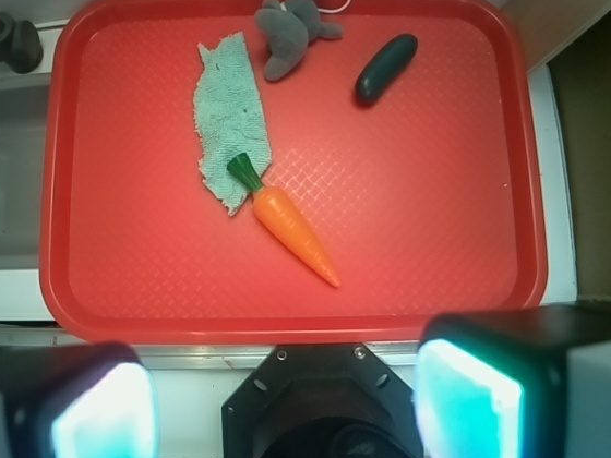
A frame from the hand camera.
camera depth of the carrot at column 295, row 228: 27.3 centimetres
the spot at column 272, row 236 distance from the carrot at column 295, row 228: 2.8 centimetres
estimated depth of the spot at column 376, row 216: 30.1 centimetres
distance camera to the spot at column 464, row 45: 32.6 centimetres
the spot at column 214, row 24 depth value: 31.0 centimetres
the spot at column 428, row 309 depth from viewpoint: 29.5 centimetres
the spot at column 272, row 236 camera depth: 29.3 centimetres
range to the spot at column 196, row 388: 27.9 centimetres
